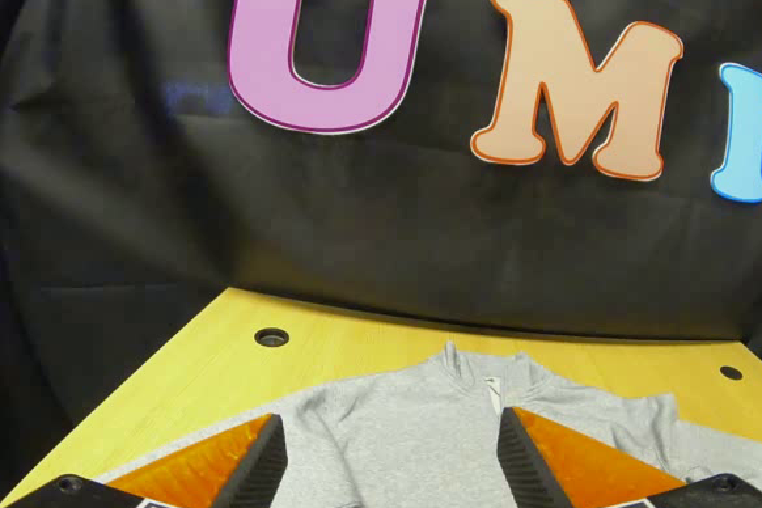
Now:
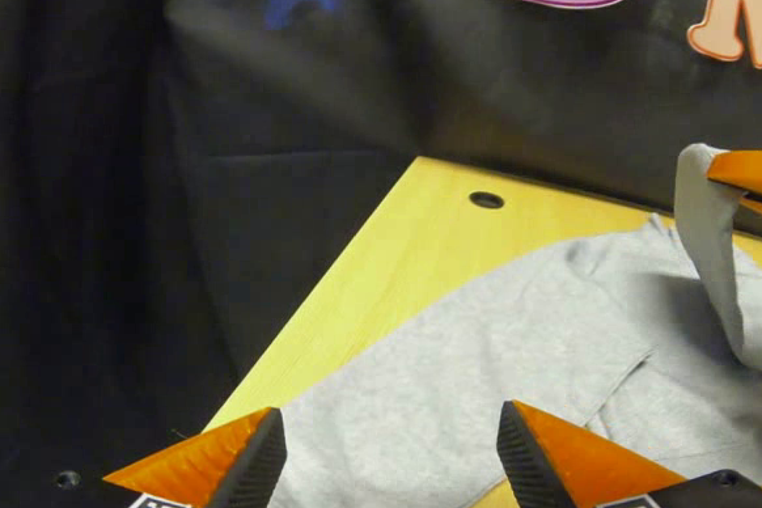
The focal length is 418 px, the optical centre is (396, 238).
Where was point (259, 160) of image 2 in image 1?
[79, 294]
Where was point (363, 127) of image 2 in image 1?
[170, 262]
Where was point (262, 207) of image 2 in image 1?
[88, 335]
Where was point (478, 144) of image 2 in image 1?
[276, 277]
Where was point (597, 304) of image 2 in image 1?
[321, 459]
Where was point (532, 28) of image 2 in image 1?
[303, 157]
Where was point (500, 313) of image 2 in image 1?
hidden
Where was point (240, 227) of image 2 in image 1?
[74, 352]
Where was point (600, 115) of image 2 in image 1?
[385, 241]
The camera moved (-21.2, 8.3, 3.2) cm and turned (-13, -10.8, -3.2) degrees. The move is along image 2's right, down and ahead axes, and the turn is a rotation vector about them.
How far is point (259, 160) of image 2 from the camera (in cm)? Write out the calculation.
Same point in image 1: (79, 294)
Lens distortion: too large to triangulate
Estimated depth ~ 63.2 cm
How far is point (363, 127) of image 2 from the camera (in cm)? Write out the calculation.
Same point in image 1: (170, 262)
Lens distortion: too large to triangulate
Estimated depth ~ 64.4 cm
